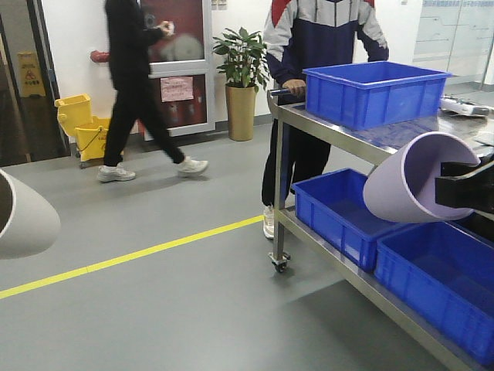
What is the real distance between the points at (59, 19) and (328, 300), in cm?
291.5
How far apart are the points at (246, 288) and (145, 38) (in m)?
1.778
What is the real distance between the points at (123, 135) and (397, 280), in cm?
234.2
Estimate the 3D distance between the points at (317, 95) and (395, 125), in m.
0.321
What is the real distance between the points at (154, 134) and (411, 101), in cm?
181.8
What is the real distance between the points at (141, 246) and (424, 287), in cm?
156.2
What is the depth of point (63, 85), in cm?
328.8
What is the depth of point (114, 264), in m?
2.086
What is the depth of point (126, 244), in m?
2.215
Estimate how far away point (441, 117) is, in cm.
154.8
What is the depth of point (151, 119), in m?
2.747
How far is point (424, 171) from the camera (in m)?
0.399
